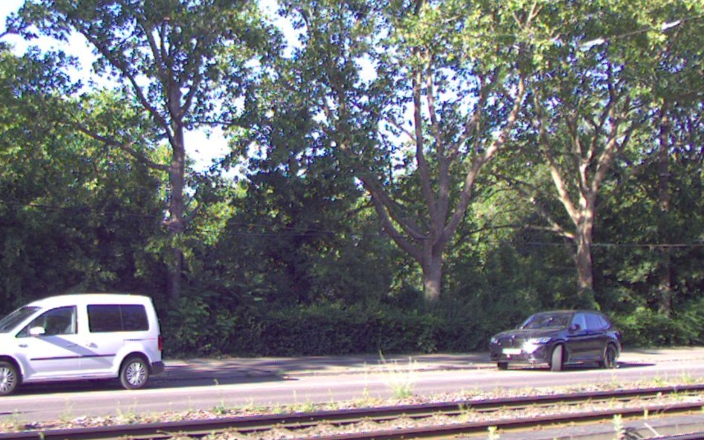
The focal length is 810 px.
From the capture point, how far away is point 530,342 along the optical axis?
23160 millimetres

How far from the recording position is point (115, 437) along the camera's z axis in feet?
26.1

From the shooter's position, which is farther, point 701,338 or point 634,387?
point 701,338

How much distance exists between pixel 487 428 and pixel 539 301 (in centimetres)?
2831

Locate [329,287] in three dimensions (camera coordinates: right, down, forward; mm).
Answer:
(-936, 2563, 32320)

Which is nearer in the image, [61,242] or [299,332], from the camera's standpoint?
[61,242]

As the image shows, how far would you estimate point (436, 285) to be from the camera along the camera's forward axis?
32024 mm

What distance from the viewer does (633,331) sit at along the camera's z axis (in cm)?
3816

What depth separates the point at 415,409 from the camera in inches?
434

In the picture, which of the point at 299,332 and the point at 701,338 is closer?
the point at 299,332

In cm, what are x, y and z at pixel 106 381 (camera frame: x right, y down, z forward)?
(-486, 308, 1539)

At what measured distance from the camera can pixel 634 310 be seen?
38125 millimetres

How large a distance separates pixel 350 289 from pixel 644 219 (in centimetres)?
1768

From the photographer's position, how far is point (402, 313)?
2850 centimetres

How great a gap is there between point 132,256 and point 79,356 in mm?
7701

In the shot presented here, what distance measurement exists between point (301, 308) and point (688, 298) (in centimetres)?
2271

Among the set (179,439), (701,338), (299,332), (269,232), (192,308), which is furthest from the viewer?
(701,338)

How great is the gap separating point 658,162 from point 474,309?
1514cm

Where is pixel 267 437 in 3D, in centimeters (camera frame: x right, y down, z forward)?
(-80, 199, 757)

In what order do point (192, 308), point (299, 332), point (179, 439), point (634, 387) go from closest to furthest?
point (179, 439) → point (634, 387) → point (192, 308) → point (299, 332)

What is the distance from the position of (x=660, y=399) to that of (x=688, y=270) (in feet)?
99.4

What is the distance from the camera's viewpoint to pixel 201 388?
14131 mm

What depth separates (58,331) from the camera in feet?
46.1
